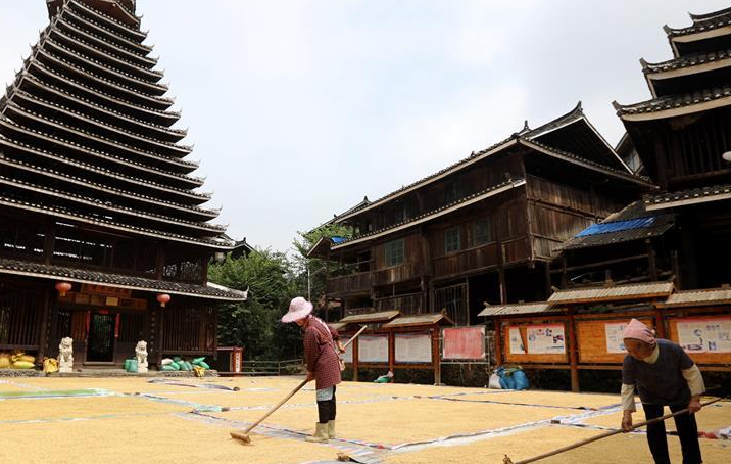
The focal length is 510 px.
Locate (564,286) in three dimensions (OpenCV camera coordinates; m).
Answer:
(6.41, 1.76, 16.86)

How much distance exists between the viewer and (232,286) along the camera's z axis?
31574 millimetres

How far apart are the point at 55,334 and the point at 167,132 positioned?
11.0 metres

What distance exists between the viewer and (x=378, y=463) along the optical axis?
3845 mm

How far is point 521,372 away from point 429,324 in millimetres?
3044

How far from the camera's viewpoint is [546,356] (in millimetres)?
12894

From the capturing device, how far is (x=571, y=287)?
1372cm

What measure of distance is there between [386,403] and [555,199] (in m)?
12.0

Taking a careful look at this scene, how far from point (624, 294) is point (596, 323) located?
960 millimetres

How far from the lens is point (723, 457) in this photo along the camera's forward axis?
4300mm

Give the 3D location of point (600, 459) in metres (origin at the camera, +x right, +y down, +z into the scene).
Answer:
(1.89, 1.83, 4.25)

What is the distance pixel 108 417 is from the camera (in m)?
6.52

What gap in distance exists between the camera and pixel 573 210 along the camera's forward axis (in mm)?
18971

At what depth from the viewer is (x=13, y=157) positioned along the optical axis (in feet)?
64.6

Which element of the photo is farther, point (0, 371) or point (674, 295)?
point (0, 371)

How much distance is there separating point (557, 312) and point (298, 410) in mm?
7681

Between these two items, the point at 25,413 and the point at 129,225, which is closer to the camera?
the point at 25,413

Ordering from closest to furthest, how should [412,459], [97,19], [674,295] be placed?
[412,459], [674,295], [97,19]

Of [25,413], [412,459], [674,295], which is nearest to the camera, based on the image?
[412,459]

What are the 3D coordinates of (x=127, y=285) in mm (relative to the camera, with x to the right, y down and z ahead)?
(-9453, 2121, 20025)

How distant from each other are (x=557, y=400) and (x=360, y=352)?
870cm

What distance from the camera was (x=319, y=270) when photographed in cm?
3376

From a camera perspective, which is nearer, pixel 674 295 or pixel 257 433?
pixel 257 433
